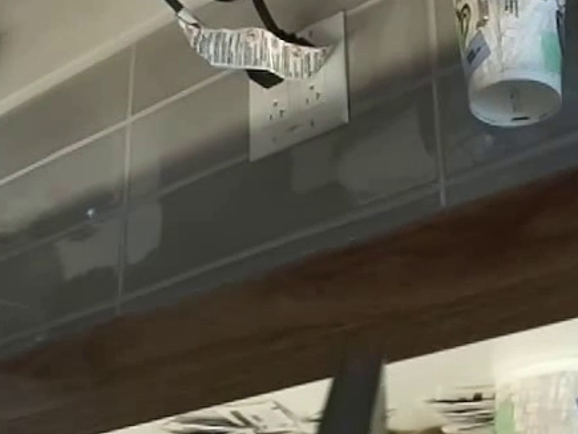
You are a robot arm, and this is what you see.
Report the depth value at the point at (570, 358).
A) 16.8cm B) 36.1cm
Answer: B
The point at (412, 124) vs the point at (545, 366), which is nearer the lens?
A) the point at (412, 124) B) the point at (545, 366)
Answer: B
Given the point at (174, 312) and the point at (476, 309), return the one farther from the camera.
A) the point at (174, 312) B) the point at (476, 309)
Answer: A
What's the z-distance of the point at (378, 400) from the camera?
A) 52.9cm B) 27.0cm C) 13.8cm
Answer: C
